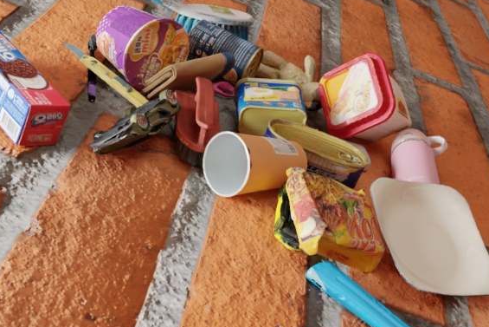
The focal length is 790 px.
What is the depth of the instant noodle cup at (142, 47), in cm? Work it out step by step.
Edges: (113, 8), (166, 66)
Physical span across the view ≈ 11.3 cm
Apparent span = √((166 - 113)² + (66 - 8)²) = 79 px
Depth = focal length × physical span / apparent span = 790 × 11.3 / 79 = 113.0 cm
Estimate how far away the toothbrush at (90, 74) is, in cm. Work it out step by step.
Edges: (93, 34), (92, 102)
Physical span across the view ≈ 9.5 cm
Apparent span = √((93 - 92)² + (102 - 34)²) = 68 px
Depth = focal length × physical span / apparent span = 790 × 9.5 / 68 = 110.4 cm
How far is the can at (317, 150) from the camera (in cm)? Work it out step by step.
Edges: (265, 130), (365, 170)
Physical span across the view ≈ 14.8 cm
Apparent span = √((365 - 265)² + (170 - 130)²) = 108 px
Depth = focal length × physical span / apparent span = 790 × 14.8 / 108 = 108.3 cm
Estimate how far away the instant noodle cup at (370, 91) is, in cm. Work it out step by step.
Edges: (345, 62), (376, 140)
Physical span across the view ≈ 13.0 cm
Apparent span = √((376 - 345)² + (140 - 62)²) = 84 px
Depth = focal length × physical span / apparent span = 790 × 13.0 / 84 = 122.3 cm
